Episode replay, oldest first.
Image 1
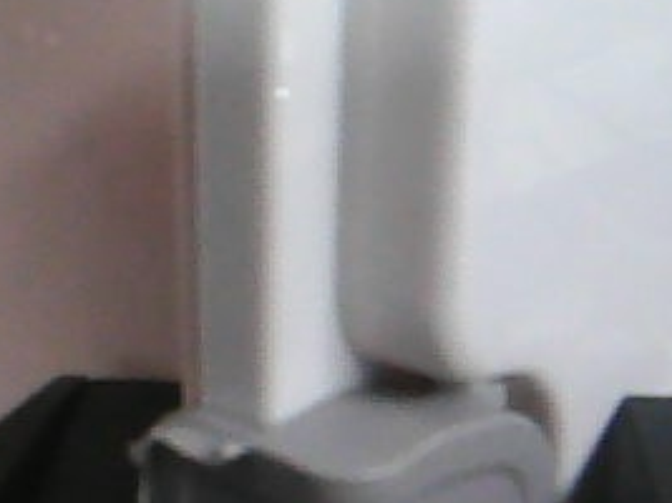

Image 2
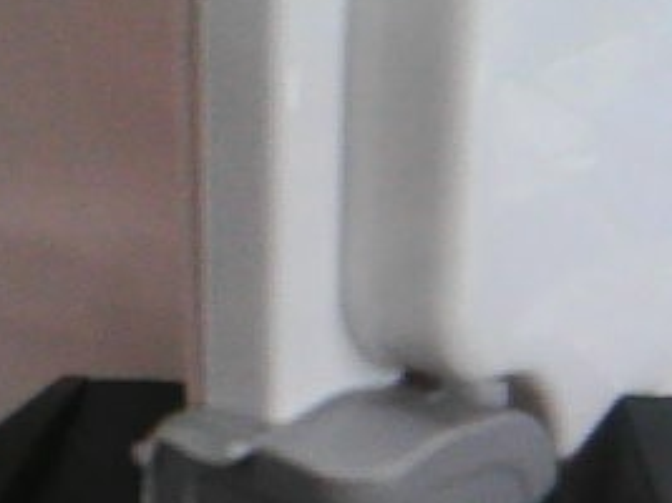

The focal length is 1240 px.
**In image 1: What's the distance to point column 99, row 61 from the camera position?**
I'd say 0.101 m.

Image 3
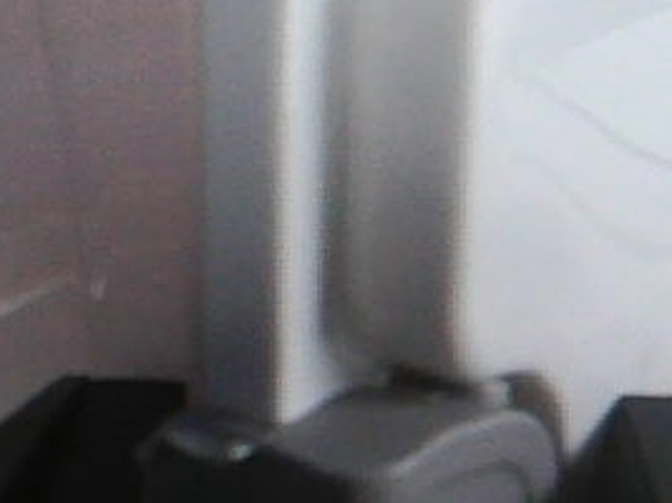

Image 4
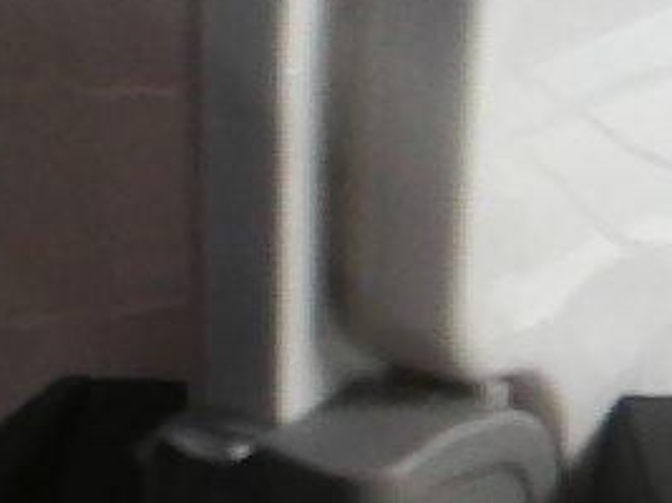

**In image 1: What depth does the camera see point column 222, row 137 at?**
0.093 m, roughly.

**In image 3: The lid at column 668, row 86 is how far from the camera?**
It's about 0.124 m away.

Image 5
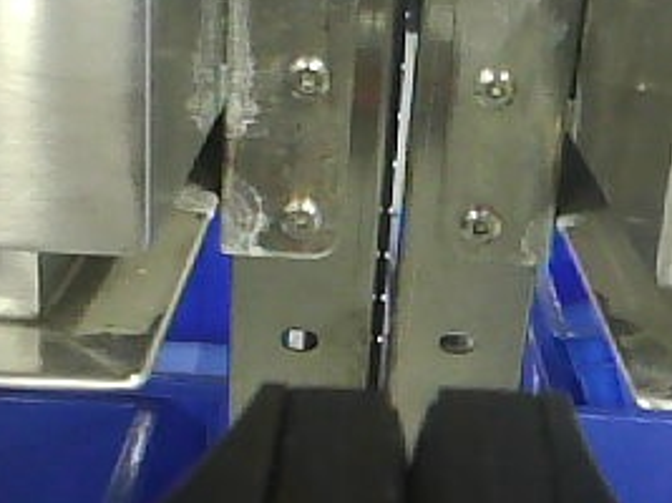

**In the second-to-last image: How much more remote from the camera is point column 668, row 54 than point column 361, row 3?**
0.023 m.

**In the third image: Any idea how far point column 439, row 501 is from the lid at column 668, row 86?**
The distance is about 0.052 m.

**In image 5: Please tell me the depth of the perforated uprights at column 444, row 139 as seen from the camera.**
Somewhere near 0.386 m.

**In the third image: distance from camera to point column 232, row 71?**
0.095 m or so.

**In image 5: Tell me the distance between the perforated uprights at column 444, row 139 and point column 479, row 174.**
My estimate is 0.016 m.

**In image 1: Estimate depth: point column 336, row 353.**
About 0.099 m.

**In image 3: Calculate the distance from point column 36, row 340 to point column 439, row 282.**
The distance is about 0.044 m.

